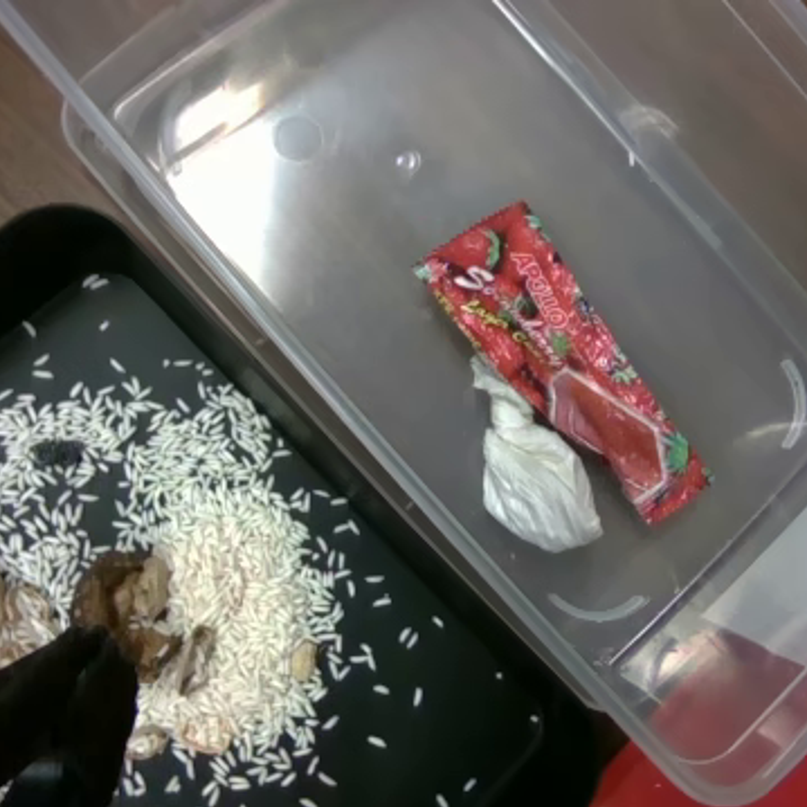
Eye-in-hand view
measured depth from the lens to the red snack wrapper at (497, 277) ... 28.0 cm
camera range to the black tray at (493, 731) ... 27.6 cm
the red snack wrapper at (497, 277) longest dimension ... 13.4 cm
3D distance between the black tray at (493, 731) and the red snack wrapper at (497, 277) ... 17.3 cm
